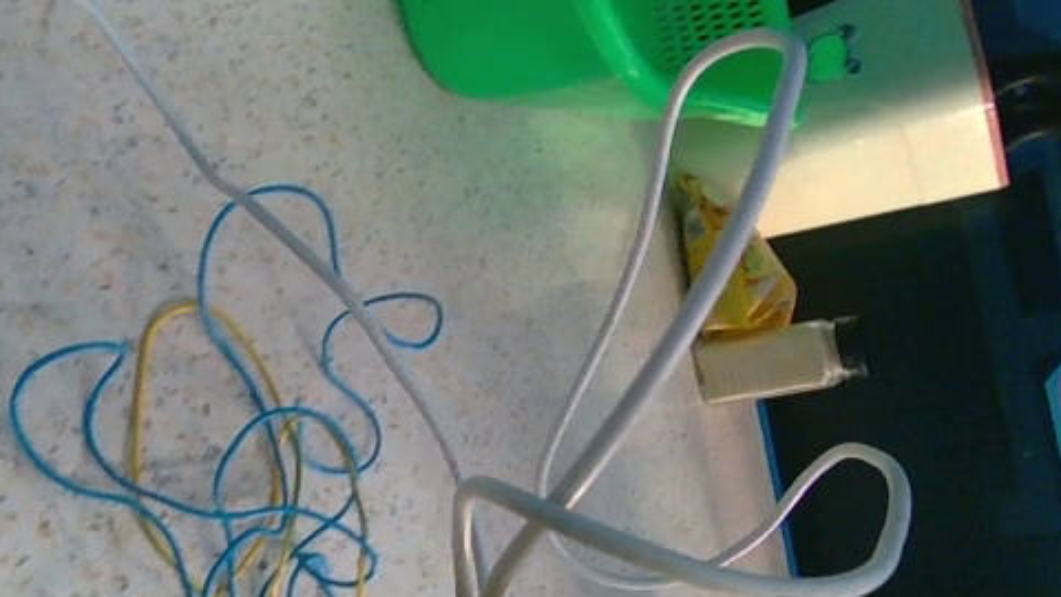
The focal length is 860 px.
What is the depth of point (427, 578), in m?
0.312
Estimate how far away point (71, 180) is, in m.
0.222
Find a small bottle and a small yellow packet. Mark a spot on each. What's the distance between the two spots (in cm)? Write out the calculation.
Small bottle: pixel (814, 354), depth ≈ 54.6 cm
Small yellow packet: pixel (759, 297), depth ≈ 56.0 cm
Gap across the image ≈ 4.8 cm
Depth gap = 56.0 - 54.6 = 1.4 cm
Distance = sqrt(gap across the image^2 + depth gap^2) = sqrt(4.8^2 + 1.4^2) = 5.0 cm
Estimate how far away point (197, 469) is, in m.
0.238
